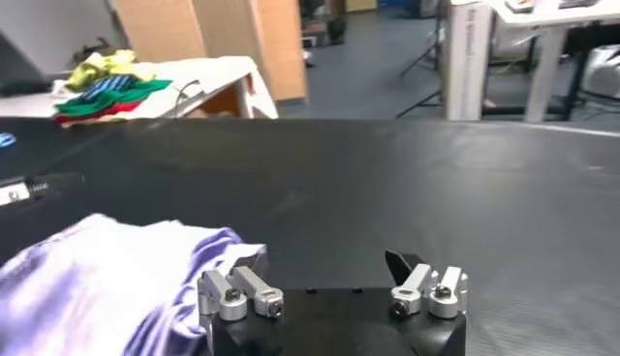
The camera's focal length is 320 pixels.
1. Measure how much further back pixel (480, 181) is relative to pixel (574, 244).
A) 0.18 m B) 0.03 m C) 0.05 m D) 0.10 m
D
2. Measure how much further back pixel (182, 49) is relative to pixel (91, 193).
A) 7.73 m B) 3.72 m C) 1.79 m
C
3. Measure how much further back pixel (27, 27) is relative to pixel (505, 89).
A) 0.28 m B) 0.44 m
B
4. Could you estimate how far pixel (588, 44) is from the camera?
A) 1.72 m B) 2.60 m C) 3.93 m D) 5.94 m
A
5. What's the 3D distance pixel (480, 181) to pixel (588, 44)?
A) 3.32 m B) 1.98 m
B
